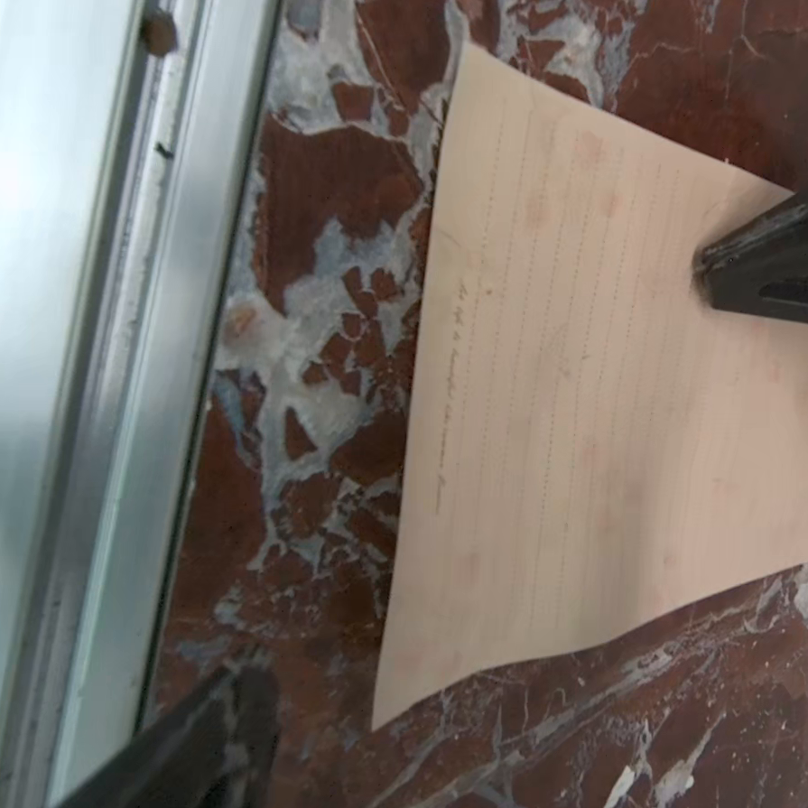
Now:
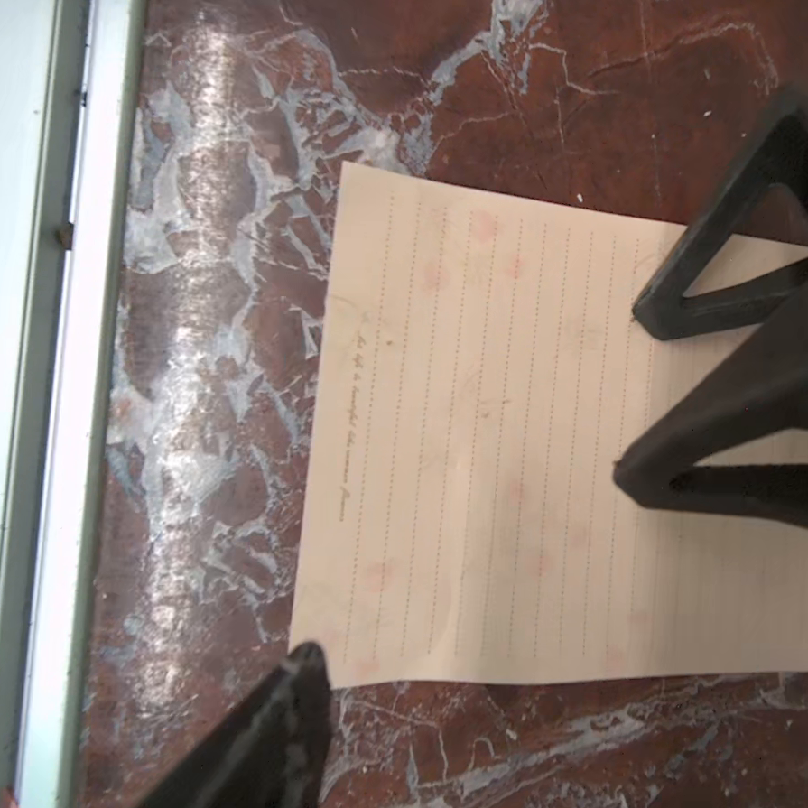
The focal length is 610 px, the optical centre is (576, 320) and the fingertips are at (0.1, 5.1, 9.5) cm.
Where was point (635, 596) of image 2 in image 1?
[670, 540]
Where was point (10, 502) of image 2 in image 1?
[58, 449]
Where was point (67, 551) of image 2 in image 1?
[149, 521]
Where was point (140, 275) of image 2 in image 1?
[289, 133]
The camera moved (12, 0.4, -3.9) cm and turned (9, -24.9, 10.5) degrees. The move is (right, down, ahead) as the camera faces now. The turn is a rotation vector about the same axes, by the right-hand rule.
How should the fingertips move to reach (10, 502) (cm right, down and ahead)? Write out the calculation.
Same point in image 1: (58, 449)
Lens distortion: small
Corrected for the turn = (58, 449) rotated by (-9, 24.9, -10.5) degrees = (425, 572)
Disparity in x = 425 - 10 = 415 px
Pixels from centre = 425 - 576 = -151 px
Depth = (focal length * move right - pixels from centre * move ahead) / disparity = (610 * 12 - (-151) * (-3.9)) / 415 = (7320 - 588.9) / 415 = 6731.1 / 415 = 16.2 cm
Right of the camera ~ -15.1 cm
Down from the camera ~ 4.5 cm
From the fingertips = (right, down, depth) - fingertips = (-15.1, 4.5, 16.2) - (0.1, 5.1, 9.5) = (-15.2, -0.6, 6.7) cm
Would closing now pinch that exact spot? no
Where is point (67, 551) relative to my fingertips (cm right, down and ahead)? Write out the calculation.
Same point in image 1: (149, 521)
Lens distortion: small
Corrected for the turn = (149, 521) rotated by (-9, 24.9, -10.5) degrees = (496, 636)
Disparity in x = 496 - 67 = 429 px
Pixels from centre = 496 - 576 = -80 px
Depth = (focal length * move right - pixels from centre * move ahead) / disparity = (610 * 12 - (-80) * (-3.9)) / 429 = (7320 - 312) / 429 = 7008 / 429 = 16.3 cm
Right of the camera ~ -13.6 cm
Down from the camera ~ 5.7 cm
From the fingertips = (right, down, depth) - fingertips = (-13.6, 5.7, 16.3) - (0.1, 5.1, 9.5) = (-13.7, 0.6, 6.8) cm
Would closing now pinch that exact spot? no
